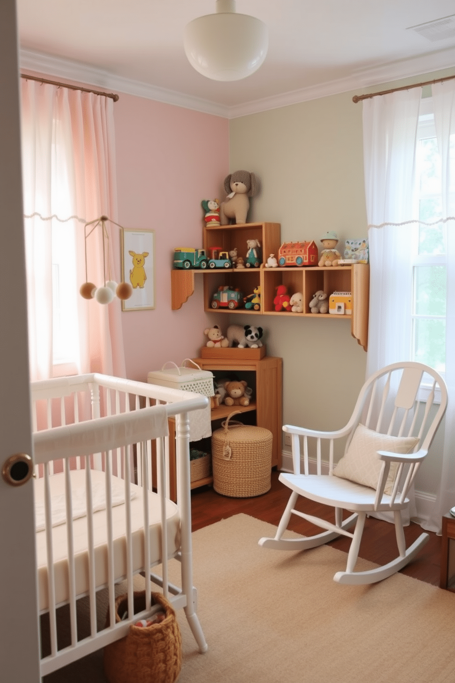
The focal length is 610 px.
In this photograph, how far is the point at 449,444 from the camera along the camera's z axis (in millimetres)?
3070

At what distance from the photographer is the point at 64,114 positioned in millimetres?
3156

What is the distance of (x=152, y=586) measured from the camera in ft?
8.65

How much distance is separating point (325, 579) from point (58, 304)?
193cm

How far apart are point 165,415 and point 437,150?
213 centimetres

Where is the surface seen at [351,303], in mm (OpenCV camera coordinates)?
(695, -215, 3441)

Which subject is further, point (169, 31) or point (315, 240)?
point (315, 240)

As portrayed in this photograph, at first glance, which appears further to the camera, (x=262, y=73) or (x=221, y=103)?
(x=221, y=103)

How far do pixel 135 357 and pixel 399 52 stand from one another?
7.22ft

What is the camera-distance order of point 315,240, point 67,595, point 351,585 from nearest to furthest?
1. point 67,595
2. point 351,585
3. point 315,240

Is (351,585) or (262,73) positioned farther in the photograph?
(262,73)

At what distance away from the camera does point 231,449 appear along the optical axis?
3604mm

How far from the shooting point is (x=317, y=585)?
2.63 m

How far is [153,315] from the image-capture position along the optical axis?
3814 mm

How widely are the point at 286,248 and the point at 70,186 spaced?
1.32m

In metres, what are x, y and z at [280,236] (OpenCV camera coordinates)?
(0.34, -0.68, 3.99)

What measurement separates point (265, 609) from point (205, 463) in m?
1.41

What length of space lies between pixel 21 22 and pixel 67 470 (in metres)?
2.02

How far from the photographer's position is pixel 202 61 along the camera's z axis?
6.97 ft

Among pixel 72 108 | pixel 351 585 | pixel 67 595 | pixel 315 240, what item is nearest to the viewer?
pixel 67 595

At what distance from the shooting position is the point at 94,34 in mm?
2850

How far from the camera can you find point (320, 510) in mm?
3445

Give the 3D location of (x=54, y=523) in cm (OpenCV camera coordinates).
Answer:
(-57, 60, 203)
